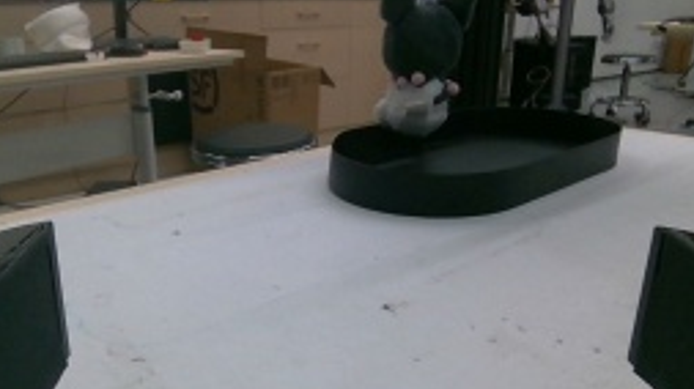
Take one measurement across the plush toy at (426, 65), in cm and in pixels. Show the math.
True size ~ 11.2 cm
Endpoints: (424, 135), (428, 1)
Size in pixels = sqrt((428 - 424)**2 + (135 - 1)**2) = 134 px
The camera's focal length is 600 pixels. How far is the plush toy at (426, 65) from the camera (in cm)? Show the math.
Depth = focal length * true size / size in pixels = 600 * 11.2 / 134 = 50.1 cm
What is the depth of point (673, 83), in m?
4.26
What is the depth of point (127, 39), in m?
1.85
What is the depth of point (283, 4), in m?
2.82
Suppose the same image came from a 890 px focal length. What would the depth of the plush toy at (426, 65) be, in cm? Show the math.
Depth = focal length * true size / size in pixels = 890 * 11.2 / 134 = 74.4 cm
